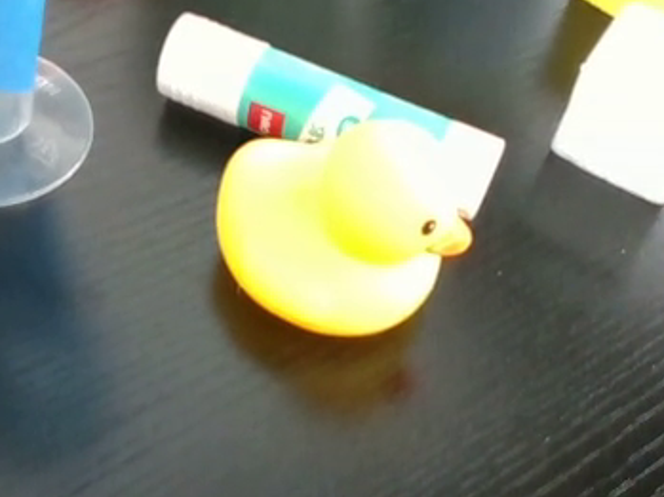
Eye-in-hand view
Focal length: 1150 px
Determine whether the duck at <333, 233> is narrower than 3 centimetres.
no
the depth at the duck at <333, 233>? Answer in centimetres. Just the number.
24.1
